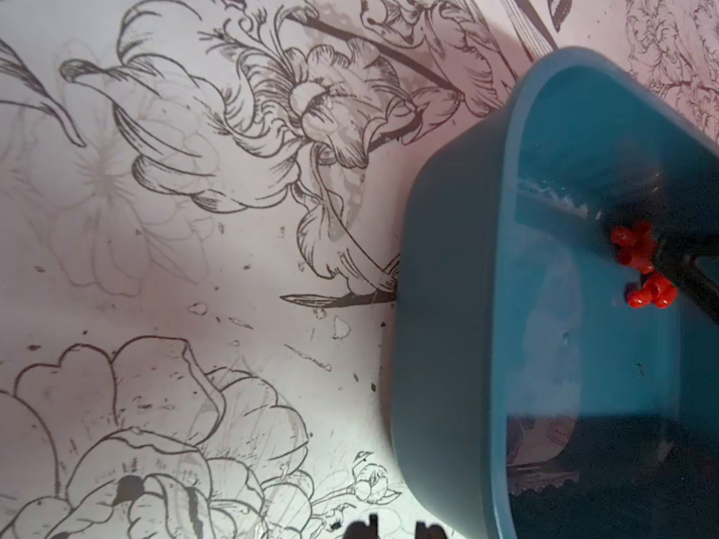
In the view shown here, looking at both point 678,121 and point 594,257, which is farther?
point 594,257

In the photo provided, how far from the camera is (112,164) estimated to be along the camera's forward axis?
0.434 ft

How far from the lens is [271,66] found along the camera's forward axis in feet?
0.52

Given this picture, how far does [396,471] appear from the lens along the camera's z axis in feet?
0.54

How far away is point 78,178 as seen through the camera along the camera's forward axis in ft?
0.42

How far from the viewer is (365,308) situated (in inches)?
6.58

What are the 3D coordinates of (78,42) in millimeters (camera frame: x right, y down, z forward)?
(-75, -57, 132)

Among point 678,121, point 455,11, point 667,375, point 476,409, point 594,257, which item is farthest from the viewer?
point 667,375

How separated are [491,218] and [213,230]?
8.4cm

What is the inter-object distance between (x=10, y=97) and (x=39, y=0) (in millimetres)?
26

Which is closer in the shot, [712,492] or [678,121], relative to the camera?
[678,121]

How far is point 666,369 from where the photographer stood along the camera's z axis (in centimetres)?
25.8

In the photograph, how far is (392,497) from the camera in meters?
0.16

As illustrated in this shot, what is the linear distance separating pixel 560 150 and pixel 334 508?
164mm

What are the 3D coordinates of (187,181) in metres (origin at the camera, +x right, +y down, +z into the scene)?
(-0.051, -0.024, 0.141)

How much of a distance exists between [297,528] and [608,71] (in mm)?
175

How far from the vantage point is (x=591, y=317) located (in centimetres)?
23.2

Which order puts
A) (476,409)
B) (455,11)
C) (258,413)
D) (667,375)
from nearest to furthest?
(476,409) → (258,413) → (455,11) → (667,375)

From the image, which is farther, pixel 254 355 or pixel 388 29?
pixel 388 29

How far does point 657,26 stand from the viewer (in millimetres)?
312

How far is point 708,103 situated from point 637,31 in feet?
0.38

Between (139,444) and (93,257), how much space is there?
49 millimetres

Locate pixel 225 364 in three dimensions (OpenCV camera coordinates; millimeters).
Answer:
(-41, 28, 140)
